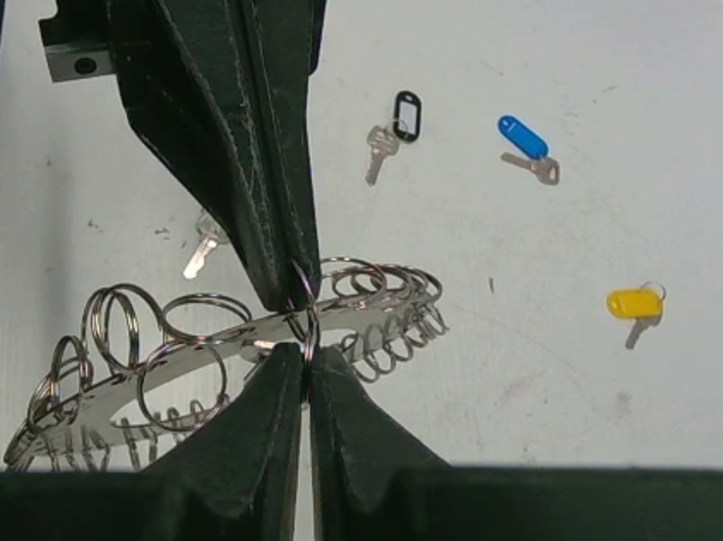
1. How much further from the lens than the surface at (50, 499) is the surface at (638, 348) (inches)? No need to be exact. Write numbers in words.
twenty inches
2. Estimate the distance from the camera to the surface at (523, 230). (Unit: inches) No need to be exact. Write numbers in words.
twenty-one inches
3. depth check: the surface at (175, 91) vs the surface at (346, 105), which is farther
the surface at (346, 105)
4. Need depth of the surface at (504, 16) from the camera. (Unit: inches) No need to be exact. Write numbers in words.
twenty-five inches
